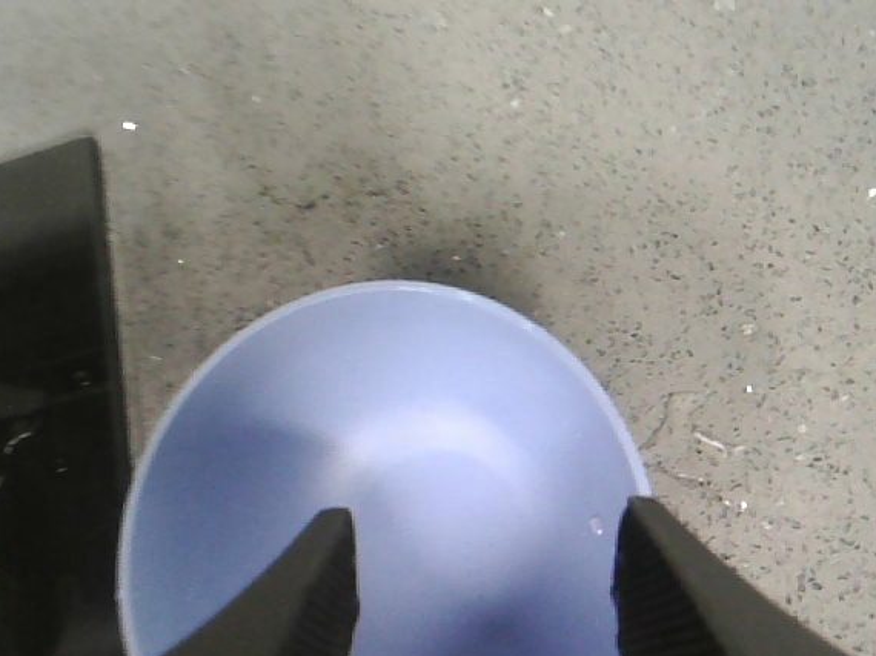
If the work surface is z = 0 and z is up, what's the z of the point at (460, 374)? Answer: It's 1.1 inches up.
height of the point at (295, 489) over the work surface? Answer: Its height is 0.6 inches.
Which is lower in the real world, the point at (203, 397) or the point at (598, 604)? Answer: It's the point at (598, 604).
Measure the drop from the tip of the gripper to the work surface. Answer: I'd estimate 6.1 inches.
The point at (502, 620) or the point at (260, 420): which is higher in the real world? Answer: The point at (260, 420) is higher.
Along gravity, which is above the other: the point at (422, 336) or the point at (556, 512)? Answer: The point at (422, 336) is higher.
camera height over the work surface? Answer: It's 10.8 inches up.
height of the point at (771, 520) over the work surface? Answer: Its height is 0.0 inches.
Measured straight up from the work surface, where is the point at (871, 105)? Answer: Its height is 0.0 inches.
